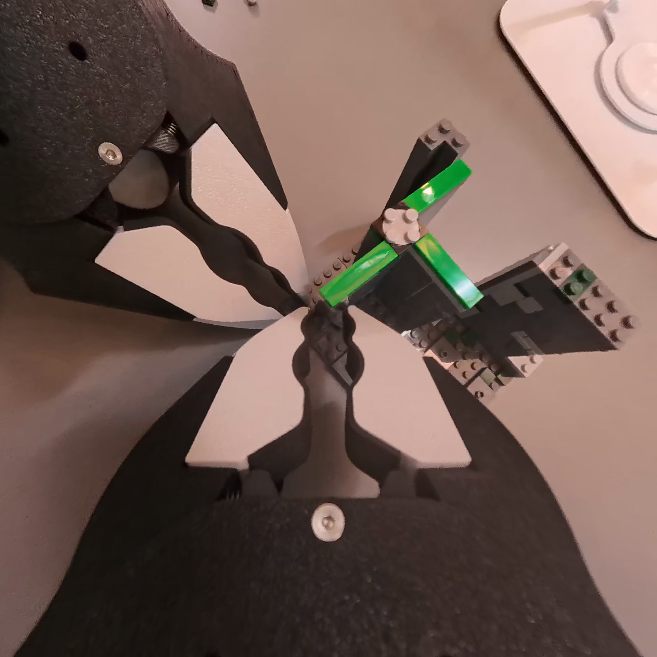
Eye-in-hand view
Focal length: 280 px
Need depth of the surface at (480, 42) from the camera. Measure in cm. 21.7 cm
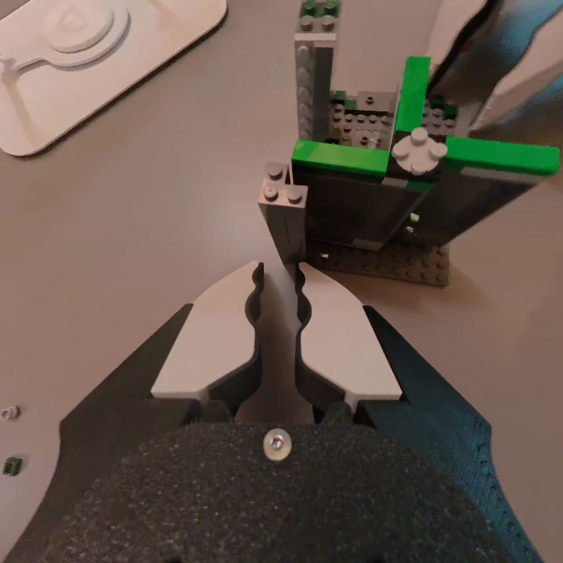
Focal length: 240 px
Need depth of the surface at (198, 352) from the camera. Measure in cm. 7.3 cm
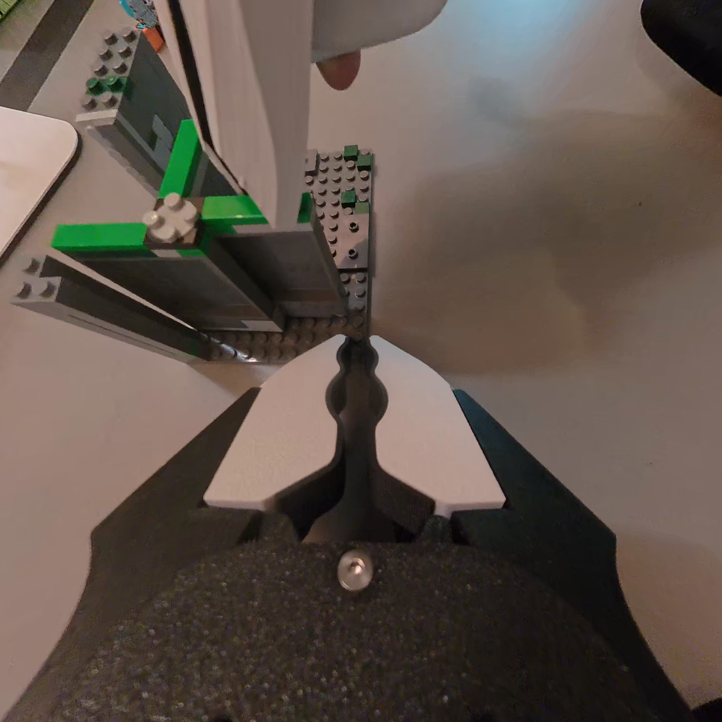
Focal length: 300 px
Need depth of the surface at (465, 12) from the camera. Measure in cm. 19.9 cm
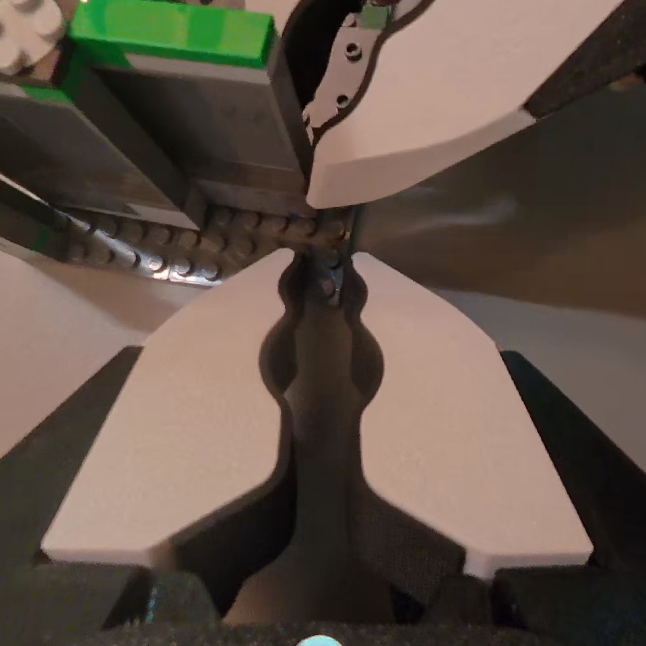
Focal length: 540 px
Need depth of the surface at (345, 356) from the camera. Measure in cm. 14.5 cm
